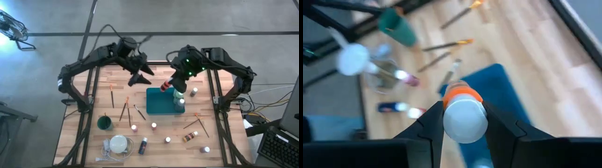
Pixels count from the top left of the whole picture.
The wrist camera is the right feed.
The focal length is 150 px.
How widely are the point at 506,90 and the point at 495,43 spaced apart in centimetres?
15.8

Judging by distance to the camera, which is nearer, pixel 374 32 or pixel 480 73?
pixel 480 73

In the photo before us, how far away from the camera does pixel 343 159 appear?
0.03 metres

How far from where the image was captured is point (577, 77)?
40.6cm

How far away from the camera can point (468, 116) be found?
89 mm

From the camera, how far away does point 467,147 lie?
1.414 feet

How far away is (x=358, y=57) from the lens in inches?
16.64

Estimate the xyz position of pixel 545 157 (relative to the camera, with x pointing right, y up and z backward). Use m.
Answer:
(0.029, -0.023, -0.047)

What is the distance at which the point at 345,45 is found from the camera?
0.60 m

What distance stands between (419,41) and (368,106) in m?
0.31

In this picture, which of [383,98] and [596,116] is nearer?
[596,116]

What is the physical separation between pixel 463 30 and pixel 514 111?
0.32 m

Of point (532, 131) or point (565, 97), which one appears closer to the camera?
point (532, 131)

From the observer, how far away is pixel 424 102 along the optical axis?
507 mm

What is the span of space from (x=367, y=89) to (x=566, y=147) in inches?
25.56

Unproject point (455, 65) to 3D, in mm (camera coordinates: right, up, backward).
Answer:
(13, 55, -509)

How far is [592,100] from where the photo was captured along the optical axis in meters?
0.38
